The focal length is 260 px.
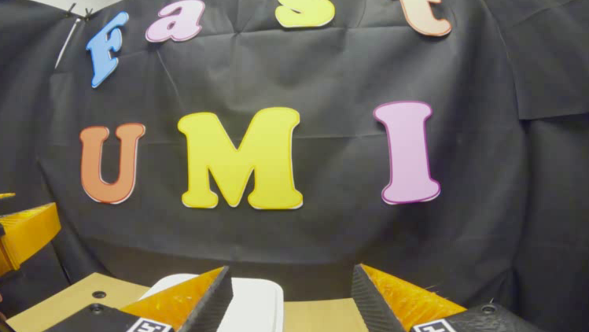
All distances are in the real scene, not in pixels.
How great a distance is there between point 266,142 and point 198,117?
219 mm

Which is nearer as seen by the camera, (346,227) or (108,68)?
(346,227)

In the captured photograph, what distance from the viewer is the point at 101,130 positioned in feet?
2.26

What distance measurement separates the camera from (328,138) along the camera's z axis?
25.61 inches

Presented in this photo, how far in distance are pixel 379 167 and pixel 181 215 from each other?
22.42 inches

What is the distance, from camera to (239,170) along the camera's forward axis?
659 millimetres

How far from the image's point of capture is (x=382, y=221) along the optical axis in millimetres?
627

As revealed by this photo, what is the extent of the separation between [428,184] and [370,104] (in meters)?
0.29

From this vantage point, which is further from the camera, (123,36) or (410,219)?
(123,36)

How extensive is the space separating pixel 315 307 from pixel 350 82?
2.440 feet

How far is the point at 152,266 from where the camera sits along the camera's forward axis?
66.1 cm

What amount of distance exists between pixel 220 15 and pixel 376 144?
2.315 ft

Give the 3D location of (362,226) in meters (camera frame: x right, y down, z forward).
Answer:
(0.179, 0.183, 0.634)

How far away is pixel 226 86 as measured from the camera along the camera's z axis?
2.219ft

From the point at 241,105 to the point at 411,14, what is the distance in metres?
0.62

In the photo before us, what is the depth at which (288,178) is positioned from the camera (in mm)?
652

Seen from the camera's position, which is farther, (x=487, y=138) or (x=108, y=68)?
(x=108, y=68)

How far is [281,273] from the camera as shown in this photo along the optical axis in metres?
0.65

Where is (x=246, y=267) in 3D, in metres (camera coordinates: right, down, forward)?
(-0.135, 0.327, 0.650)

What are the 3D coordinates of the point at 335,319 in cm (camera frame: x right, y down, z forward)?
(11.3, 48.2, 57.0)

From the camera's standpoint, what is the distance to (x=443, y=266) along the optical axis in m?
0.62
